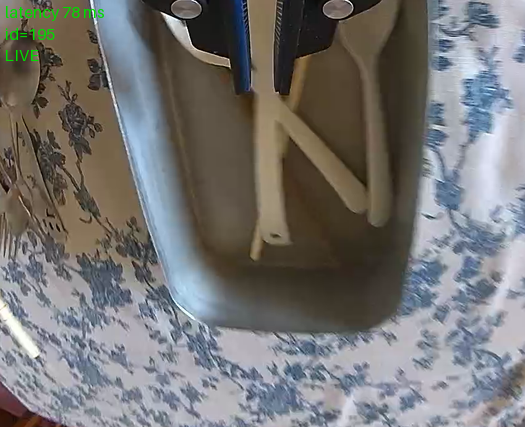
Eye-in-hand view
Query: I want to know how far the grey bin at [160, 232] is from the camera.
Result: ~18.4 cm
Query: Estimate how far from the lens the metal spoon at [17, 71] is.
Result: ~19.4 cm
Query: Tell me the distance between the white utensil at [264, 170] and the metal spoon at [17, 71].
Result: ~17.1 cm
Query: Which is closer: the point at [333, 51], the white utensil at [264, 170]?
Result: the point at [333, 51]
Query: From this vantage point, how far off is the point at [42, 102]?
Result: ~20.5 cm
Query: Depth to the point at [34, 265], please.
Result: ~30.3 cm
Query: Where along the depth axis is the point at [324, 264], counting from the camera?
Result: ~23.5 cm
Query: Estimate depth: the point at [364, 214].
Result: ~21.3 cm
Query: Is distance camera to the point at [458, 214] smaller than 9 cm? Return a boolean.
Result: false
